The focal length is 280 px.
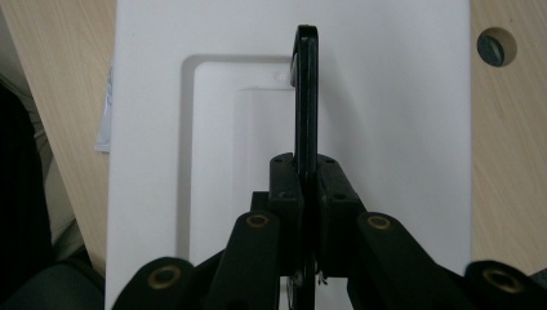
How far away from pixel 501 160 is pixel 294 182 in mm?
355

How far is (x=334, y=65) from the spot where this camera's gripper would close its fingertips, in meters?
0.082

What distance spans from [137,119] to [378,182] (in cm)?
14.6

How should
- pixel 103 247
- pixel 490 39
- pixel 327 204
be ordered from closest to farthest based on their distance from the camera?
pixel 327 204 → pixel 103 247 → pixel 490 39

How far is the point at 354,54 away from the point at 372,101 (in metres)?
0.029

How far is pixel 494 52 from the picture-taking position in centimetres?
34.1

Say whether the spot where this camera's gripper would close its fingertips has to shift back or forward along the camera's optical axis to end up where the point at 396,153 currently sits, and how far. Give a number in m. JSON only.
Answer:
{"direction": "forward", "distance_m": 0.047}

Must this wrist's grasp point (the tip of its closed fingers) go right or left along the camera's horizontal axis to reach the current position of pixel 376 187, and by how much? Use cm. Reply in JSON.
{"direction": "right", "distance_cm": 4.9}

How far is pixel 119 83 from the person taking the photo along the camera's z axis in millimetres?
167

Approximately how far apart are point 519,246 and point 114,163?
420 mm

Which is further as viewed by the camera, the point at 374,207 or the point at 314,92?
the point at 374,207

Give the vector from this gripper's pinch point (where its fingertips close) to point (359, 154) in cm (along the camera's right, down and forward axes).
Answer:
(4.0, -0.7, 4.8)

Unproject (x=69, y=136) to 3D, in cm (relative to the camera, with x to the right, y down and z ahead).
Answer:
(-22.2, -2.0, 30.2)

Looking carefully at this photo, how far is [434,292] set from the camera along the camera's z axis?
0.163ft

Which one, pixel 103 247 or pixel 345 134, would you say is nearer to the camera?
pixel 345 134

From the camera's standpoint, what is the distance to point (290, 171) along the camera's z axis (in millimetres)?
94

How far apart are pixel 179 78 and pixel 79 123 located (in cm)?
20.7

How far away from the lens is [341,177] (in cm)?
8.9

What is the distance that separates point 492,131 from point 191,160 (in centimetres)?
34.7

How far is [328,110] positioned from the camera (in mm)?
162

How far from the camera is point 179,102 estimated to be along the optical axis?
16.8cm

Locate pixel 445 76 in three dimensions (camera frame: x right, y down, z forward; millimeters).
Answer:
(100, -45, 161)

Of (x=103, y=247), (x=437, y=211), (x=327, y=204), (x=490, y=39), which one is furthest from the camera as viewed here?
(x=490, y=39)

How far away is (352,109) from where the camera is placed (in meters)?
0.161

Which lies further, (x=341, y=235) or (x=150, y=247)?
(x=150, y=247)

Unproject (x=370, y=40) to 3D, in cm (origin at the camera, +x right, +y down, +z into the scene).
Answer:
(5.7, -6.6, 16.2)

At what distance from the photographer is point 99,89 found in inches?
12.13
